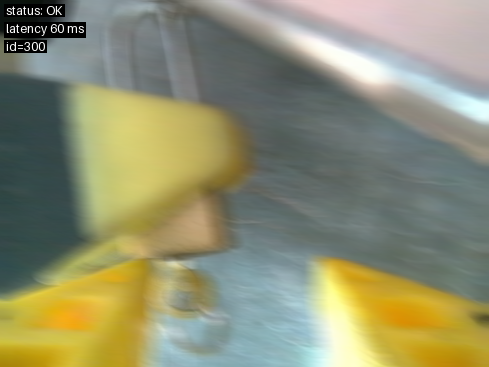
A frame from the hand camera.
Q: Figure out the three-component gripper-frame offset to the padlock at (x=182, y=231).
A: 0.6in left; 0.2in up; 0.4in forward
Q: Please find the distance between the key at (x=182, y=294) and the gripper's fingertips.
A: 0.8in
